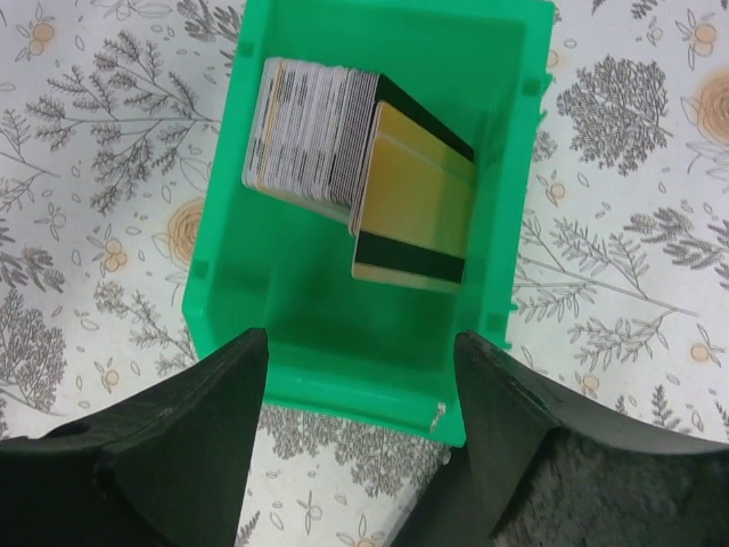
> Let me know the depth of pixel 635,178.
25.5 centimeters.
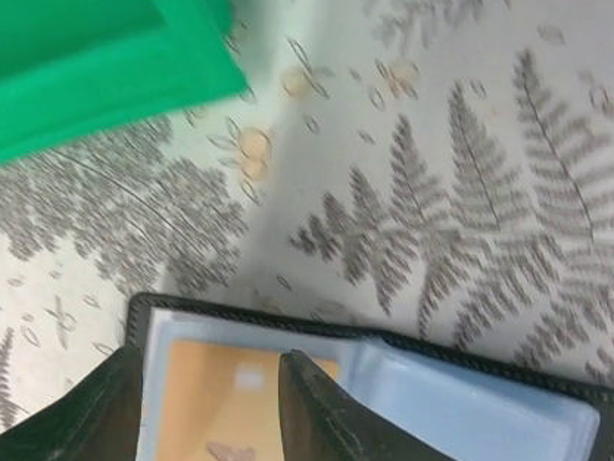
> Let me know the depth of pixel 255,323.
20.3 centimeters.
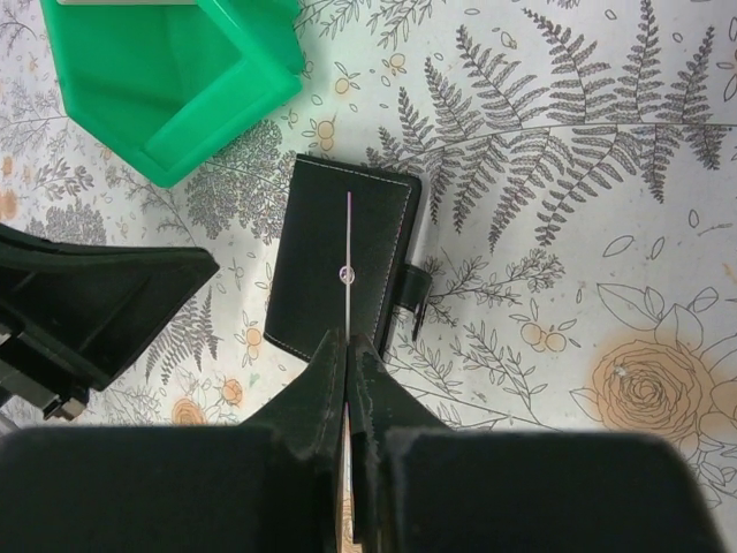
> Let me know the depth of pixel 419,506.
3.1 centimeters.
